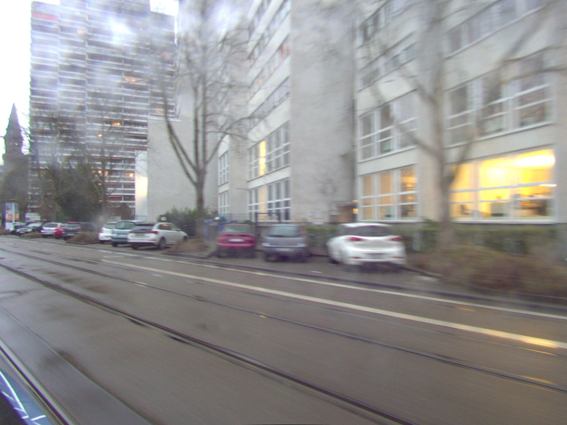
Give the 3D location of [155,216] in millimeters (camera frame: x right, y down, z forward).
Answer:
(-13338, 455, 36995)

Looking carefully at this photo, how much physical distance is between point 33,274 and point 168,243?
370 inches

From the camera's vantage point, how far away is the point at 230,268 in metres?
12.3

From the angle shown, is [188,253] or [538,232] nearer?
[538,232]

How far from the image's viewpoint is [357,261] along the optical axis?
10.1 m

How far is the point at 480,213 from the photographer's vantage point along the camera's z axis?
53.1 feet

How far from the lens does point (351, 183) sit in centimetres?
2459

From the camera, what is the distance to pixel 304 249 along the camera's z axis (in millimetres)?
12789

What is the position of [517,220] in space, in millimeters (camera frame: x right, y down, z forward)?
(9764, 337, 14542)

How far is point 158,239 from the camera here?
18.7 meters

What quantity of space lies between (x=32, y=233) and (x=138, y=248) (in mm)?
24736

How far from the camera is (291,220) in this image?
22932 millimetres

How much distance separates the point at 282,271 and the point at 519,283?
620cm

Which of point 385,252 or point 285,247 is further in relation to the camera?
point 285,247

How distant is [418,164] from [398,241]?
8.67 meters

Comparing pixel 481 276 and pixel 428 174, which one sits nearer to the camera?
pixel 481 276

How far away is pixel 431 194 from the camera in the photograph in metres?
17.6

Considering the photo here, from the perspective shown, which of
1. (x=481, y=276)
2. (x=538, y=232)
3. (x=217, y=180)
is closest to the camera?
(x=481, y=276)

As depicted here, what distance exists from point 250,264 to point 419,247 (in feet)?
24.6

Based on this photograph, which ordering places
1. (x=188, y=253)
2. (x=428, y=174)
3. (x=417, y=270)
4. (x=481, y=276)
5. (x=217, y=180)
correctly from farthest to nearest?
(x=217, y=180) > (x=428, y=174) > (x=188, y=253) > (x=417, y=270) > (x=481, y=276)

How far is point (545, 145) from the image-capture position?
13449mm

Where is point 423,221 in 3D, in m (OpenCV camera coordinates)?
(6.96, 0.45, 17.40)

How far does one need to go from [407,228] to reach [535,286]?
11677 mm
